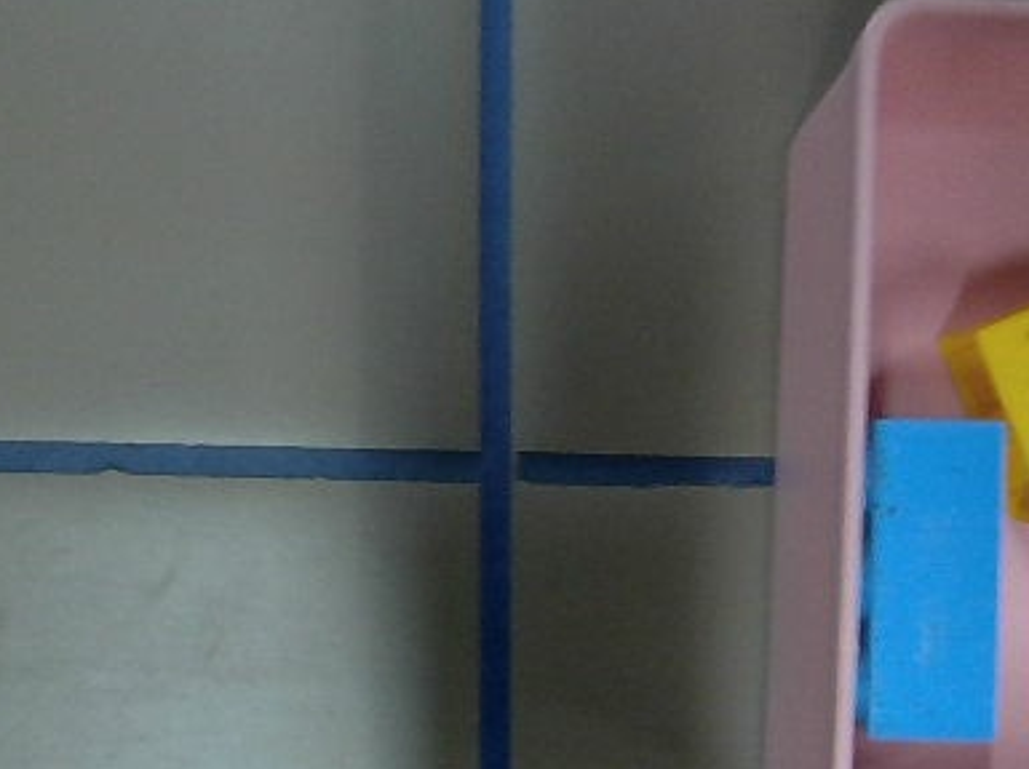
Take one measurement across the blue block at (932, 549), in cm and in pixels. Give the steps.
True span ≈ 9.5 cm
Endpoints: (926, 741), (937, 421)
Span in pixels = √((937 - 926)² + (741 - 421)²) = 320 px
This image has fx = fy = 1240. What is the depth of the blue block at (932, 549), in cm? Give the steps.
Depth = focal length × true span / span in pixels = 1240 × 9.5 / 320 = 36.8 cm
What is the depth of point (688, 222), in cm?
39.5
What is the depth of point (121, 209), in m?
0.39
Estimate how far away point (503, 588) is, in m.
0.40
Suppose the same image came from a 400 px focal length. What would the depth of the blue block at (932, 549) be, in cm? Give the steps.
Depth = focal length × true span / span in pixels = 400 × 9.5 / 320 = 11.9 cm
